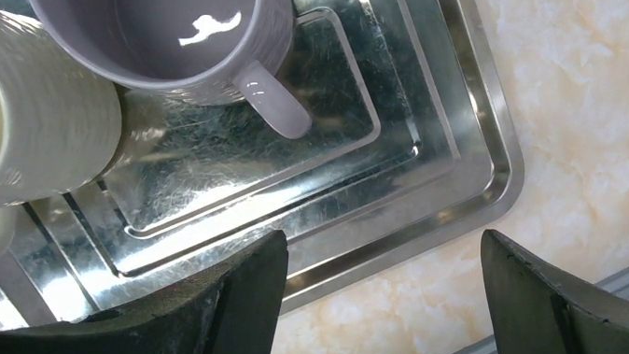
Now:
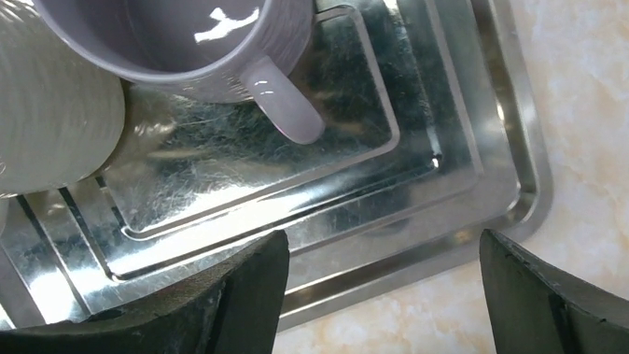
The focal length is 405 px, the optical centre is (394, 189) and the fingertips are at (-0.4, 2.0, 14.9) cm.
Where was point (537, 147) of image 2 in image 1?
[507, 130]
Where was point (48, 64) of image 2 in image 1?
[52, 76]
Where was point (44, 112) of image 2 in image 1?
[52, 122]
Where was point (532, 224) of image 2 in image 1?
[507, 201]
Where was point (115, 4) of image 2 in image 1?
[107, 16]
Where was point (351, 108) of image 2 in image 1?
[334, 104]
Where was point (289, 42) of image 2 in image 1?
[275, 45]
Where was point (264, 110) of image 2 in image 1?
[257, 109]
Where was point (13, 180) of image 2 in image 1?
[25, 188]
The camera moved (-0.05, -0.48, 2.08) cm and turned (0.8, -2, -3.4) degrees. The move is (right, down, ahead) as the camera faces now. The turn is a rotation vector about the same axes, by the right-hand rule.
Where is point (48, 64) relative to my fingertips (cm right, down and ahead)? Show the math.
In image 1: (52, 76)
Lens distortion: small
Without the rotation = (52, 76) rotated by (-0.8, 2, 3.4) degrees = (84, 66)
Shift in x = 84 − 48 = 36 px
Pixels from centre = 84 − 394 = -310 px
Depth = (focal length × move right − pixels from centre × move ahead) ÷ shift = (405 × (-0.05) − (-310) × 2.08) ÷ 36 = (-20.25 − (-644.8)) ÷ 36 = 624.55 ÷ 36 = 17.3 cm
Right of the camera ≈ -15.0 cm
Down from the camera ≈ -5.4 cm
Offset = (right, down, depth) − fingertips = (-15.0, -5.4, 17.3) − (-0.4, 2.0, 14.9) = (-14.6, -7.4, 2.4) cm
Between the fingers? no
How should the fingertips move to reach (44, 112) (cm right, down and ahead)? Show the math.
In image 1: (52, 122)
Lens distortion: small
Without the rotation = (52, 122) rotated by (-0.8, 2, 3.4) degrees = (81, 110)
Shift in x = 81 − 44 = 37 px
Pixels from centre = 81 − 394 = -313 px
Depth = (focal length × move right − pixels from centre × move ahead) ÷ shift = (405 × (-0.05) − (-313) × 2.08) ÷ 37 = (-20.25 − (-651.04)) ÷ 37 = 630.79 ÷ 37 = 17.0 cm
Right of the camera ≈ -14.9 cm
Down from the camera ≈ -3.3 cm
Offset = (right, down, depth) − fingertips = (-14.9, -3.3, 17.0) − (-0.4, 2.0, 14.9) = (-14.5, -5.3, 2.1) cm
Between the fingers? no
